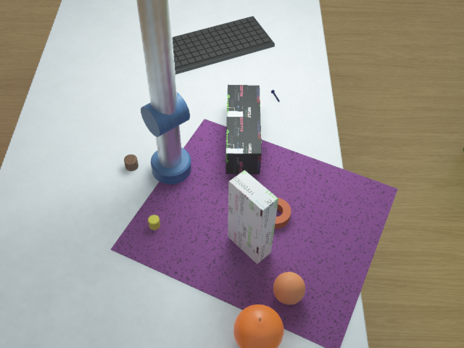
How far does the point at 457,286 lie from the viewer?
5.776 ft

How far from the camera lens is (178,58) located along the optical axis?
135.8cm

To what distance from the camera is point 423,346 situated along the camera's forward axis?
1.634m

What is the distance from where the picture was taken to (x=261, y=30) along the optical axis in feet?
4.701

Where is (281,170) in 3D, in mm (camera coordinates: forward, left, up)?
(1159, -106, 9)

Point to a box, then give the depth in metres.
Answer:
(243, 130), 1.136 metres

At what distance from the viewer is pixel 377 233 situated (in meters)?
1.062

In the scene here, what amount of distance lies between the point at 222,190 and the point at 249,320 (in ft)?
1.070

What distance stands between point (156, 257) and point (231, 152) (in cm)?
25.7

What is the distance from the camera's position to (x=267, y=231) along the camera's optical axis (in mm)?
949

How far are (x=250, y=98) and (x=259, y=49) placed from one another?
259mm

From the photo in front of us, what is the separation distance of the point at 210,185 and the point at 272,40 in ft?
1.619

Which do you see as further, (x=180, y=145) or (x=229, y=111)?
(x=229, y=111)

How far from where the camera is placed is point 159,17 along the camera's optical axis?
32.56 inches

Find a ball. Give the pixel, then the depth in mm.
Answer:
(288,288), 928 mm

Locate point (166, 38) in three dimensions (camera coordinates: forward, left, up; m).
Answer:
(0.863, 0.105, 0.217)

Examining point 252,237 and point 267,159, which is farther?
point 267,159

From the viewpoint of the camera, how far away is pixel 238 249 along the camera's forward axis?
1035 mm

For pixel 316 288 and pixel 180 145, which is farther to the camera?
pixel 180 145
